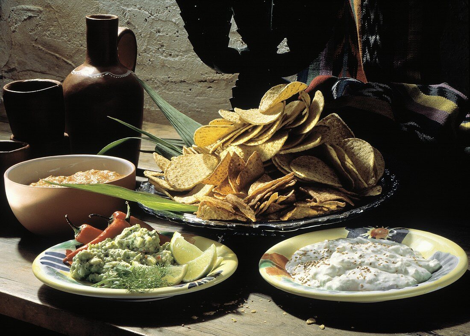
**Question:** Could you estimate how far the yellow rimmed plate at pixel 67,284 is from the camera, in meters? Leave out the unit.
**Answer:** 0.853

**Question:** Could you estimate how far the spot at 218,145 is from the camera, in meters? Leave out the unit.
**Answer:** 1.053

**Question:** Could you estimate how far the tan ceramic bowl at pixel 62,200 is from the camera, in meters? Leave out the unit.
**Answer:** 1.004

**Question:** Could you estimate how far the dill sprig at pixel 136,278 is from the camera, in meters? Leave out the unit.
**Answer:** 0.850

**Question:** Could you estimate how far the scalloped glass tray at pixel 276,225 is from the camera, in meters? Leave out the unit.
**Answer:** 0.929

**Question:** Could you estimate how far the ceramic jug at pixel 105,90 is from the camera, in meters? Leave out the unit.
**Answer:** 1.218

